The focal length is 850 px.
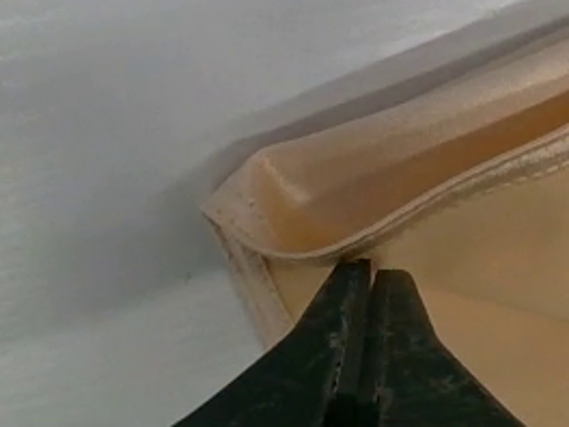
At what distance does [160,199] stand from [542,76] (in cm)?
7.5

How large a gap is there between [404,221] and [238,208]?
0.103 feet

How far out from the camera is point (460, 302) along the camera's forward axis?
17.7 cm

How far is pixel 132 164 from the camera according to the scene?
0.513 feet

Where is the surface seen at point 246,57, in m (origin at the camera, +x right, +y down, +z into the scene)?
(-0.006, -0.028, 0.151)

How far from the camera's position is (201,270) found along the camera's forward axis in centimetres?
16.8

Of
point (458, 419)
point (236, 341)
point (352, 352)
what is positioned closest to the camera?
point (458, 419)

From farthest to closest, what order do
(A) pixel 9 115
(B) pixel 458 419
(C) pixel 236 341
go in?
1. (C) pixel 236 341
2. (A) pixel 9 115
3. (B) pixel 458 419

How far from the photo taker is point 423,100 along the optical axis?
15.7 cm

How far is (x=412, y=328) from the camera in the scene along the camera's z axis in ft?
0.359

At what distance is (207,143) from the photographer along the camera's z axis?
15.7 centimetres

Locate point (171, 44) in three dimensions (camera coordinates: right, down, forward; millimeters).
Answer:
(-19, -29, 148)

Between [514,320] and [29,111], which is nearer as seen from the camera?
[29,111]

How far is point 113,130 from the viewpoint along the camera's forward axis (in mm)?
153

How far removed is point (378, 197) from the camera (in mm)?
158

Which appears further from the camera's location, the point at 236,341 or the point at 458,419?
the point at 236,341

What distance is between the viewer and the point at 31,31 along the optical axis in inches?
5.66

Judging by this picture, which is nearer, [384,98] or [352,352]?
[352,352]

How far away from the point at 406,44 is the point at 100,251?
6.8 centimetres

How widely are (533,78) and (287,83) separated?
0.046 metres

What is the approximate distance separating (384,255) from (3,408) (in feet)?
0.261

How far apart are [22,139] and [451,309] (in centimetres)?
9.0

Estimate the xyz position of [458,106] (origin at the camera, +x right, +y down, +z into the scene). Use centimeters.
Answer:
(3.2, -2.0, 15.4)
